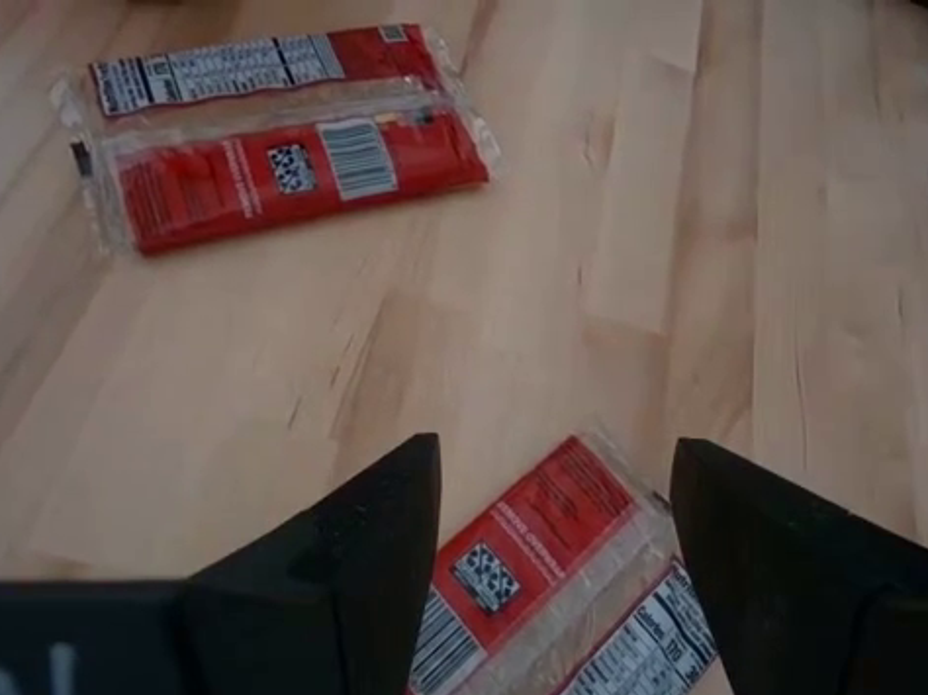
(1) Looking at the barcode at (x=361, y=165), how wide is it? Give it in mm. Return JSON.
Solution: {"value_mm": 27}
(2) What's the biggest dimension of the red popcorn bag at (x=253, y=136)? Give it in mm. Return JSON.
Solution: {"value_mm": 184}
(3) What is the depth value of the barcode at (x=361, y=165)? Give it in mm. Return JSON.
Solution: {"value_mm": 294}
(4) How far from the camera would you say the red popcorn bag at (x=253, y=136) is? Give it in mm. Return JSON.
Solution: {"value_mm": 284}
(5) Measure how far the red popcorn bag at (x=253, y=136) and the barcode at (x=361, y=165) are from each other. Give it in mm. Return JSON.
Solution: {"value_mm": 49}
